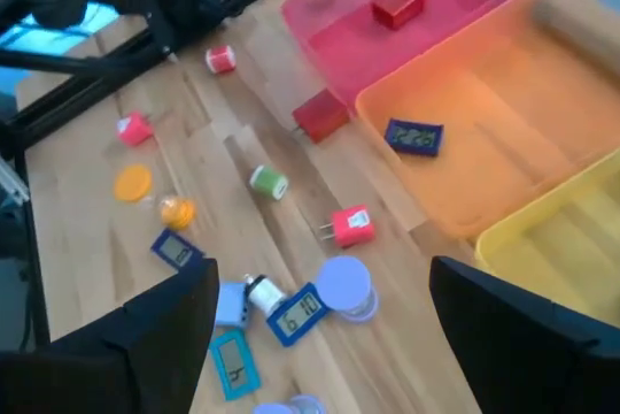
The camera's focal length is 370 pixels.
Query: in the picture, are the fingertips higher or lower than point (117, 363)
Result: Higher.
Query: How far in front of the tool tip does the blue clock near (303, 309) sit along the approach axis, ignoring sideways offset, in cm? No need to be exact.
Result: 23 cm.
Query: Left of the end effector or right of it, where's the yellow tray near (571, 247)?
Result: Right.
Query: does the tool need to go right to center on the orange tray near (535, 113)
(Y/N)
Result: Y.
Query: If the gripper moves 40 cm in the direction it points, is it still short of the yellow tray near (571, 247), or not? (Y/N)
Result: N.
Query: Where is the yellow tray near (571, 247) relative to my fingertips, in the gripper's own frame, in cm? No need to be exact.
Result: 25 cm to the right, 10 cm down, 22 cm forward.
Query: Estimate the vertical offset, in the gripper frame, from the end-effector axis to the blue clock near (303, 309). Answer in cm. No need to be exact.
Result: 18 cm down.
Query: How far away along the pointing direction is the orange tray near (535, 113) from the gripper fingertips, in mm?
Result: 322 mm.
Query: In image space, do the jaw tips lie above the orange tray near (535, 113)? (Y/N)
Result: N.
